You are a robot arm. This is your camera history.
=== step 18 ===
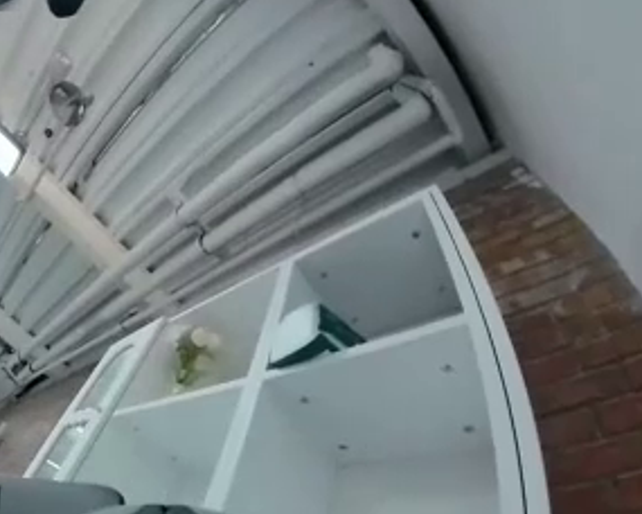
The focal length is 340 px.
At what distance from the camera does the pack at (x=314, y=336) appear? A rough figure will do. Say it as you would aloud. Forty-two centimetres
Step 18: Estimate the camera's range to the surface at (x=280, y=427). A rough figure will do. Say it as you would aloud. Forty-three centimetres
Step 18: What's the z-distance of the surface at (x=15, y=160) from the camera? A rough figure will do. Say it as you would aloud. One hundred twenty-two centimetres
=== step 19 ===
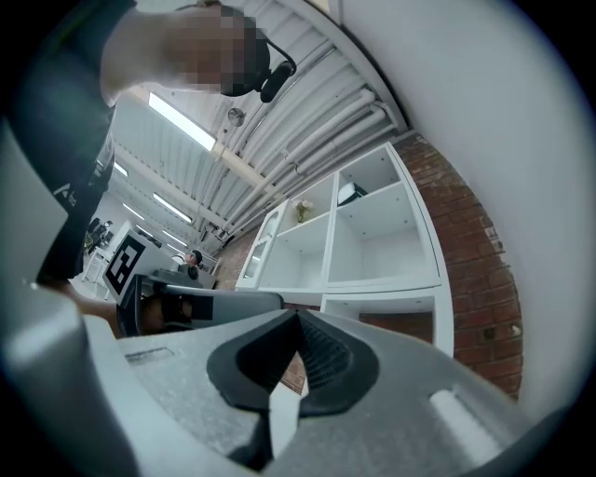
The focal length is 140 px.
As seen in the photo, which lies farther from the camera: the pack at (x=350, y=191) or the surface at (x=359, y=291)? The pack at (x=350, y=191)
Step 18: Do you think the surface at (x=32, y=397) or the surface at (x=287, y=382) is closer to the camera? The surface at (x=287, y=382)
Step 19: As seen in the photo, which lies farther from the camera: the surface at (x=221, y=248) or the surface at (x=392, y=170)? The surface at (x=221, y=248)
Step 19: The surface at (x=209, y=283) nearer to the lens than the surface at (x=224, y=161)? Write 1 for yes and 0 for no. 0
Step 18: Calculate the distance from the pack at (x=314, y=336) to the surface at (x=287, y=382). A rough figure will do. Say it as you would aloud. Eight centimetres
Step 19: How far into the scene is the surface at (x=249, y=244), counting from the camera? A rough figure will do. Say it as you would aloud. Two hundred thirty-four centimetres
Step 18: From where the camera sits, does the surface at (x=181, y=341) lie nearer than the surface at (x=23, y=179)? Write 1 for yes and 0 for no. 1
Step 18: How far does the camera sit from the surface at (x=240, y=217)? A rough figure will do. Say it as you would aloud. One hundred thirty-seven centimetres
